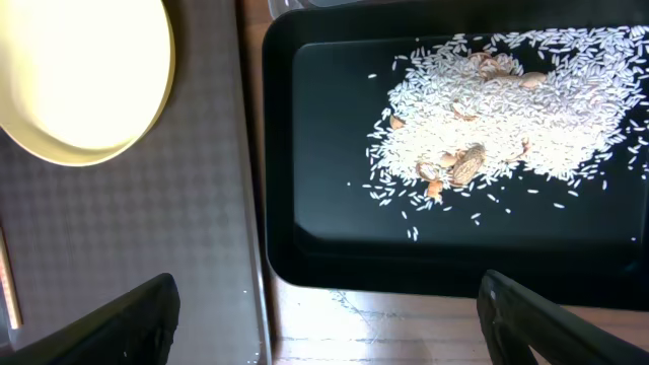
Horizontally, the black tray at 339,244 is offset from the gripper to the right.
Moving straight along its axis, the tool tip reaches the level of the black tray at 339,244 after 147 millimetres.
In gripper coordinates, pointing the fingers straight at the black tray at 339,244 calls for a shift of 13 millimetres to the right and 85 millimetres down.
